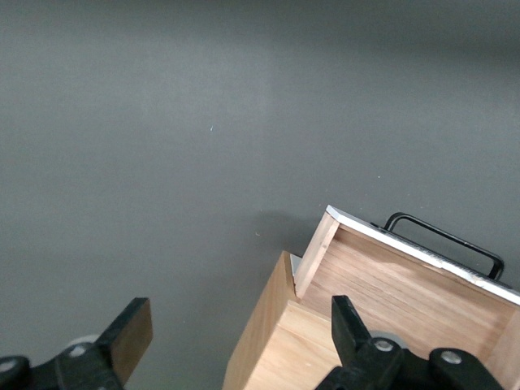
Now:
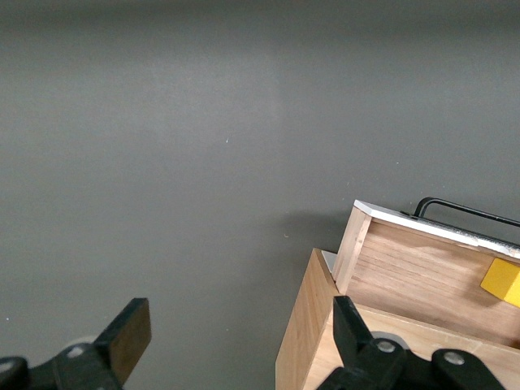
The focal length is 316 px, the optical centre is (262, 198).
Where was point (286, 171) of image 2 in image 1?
[266, 169]
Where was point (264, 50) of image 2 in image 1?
[262, 44]
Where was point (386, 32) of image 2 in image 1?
[385, 44]
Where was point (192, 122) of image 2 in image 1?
[179, 104]
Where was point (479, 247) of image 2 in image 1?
[443, 270]
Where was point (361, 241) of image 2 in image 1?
[325, 246]
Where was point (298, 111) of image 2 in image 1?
[287, 110]
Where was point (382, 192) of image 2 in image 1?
[359, 203]
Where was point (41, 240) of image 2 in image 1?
[6, 202]
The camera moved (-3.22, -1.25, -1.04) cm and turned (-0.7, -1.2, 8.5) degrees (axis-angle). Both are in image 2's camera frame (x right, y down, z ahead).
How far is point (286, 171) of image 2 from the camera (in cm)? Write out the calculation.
In image 1: (266, 169)
Lens distortion: small
Without the rotation = (266, 169) rotated by (0.7, 1.2, -8.5) degrees = (268, 164)
Parallax in x = 268 - 286 = -18 px
Pixels from centre = 268 - 262 = 6 px
Depth = (focal length * move right - pixels from centre * move ahead) / parallax = (316 * (-3.22) - 6 * (-1.04)) / (-18) = (-1017.52 - (-6.24)) / (-18) = -1011.28 / (-18) = 56.2 cm
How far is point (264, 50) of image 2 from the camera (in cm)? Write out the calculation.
In image 1: (262, 44)
Lens distortion: small
Without the rotation = (262, 44) rotated by (0.7, 1.2, -8.5) degrees = (245, 41)
Parallax in x = 245 - 264 = -19 px
Pixels from centre = 245 - 262 = -17 px
Depth = (focal length * move right - pixels from centre * move ahead) / parallax = (316 * (-3.22) - (-17) * (-1.04)) / (-19) = (-1017.52 - 17.68) / (-19) = -1035.2 / (-19) = 54.5 cm
